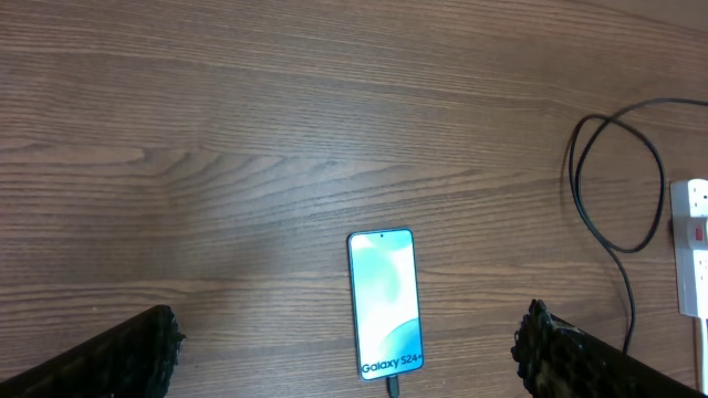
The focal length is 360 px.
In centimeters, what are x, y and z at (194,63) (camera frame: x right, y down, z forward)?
(-15.9, -13.5, 35.5)

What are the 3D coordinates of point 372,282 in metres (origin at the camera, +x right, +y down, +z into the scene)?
(0.019, 0.090, 0.391)

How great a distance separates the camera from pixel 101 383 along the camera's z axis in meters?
0.07

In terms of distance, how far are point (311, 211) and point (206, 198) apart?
10.5 centimetres

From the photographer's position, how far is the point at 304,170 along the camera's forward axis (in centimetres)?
38.3

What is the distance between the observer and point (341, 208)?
39.3 cm

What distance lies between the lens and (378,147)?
16.17 inches

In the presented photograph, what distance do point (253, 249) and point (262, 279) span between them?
0.104ft

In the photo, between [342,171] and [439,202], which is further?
[439,202]

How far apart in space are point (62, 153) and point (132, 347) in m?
0.33

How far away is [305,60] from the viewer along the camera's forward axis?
39.0cm

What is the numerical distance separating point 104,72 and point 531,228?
1.675 feet

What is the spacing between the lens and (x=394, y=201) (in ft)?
1.35

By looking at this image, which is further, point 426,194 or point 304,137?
point 426,194

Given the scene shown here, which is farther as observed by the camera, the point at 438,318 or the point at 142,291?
the point at 438,318

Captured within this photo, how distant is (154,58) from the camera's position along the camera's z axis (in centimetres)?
34.4

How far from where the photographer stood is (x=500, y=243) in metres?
0.46
